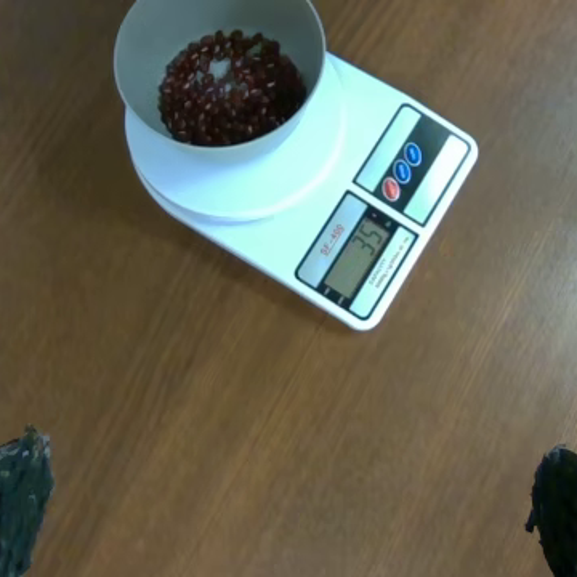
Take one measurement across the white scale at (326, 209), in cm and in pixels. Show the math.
Actual span: about 15.3 cm
Edges: (231, 251), (347, 63)
Span in pixels = sqrt((347 - 231)^2 + (251 - 63)^2) = 221 px
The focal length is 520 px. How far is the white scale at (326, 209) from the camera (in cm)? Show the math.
Distance from the camera = focal length * actual span / span in pixels = 520 * 15.3 / 221 = 36.0 cm
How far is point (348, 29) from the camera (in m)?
0.389
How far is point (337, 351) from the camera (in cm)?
34.3
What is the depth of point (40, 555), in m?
0.325
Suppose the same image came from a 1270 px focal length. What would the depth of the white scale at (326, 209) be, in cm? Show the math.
Distance from the camera = focal length * actual span / span in pixels = 1270 * 15.3 / 221 = 87.9 cm
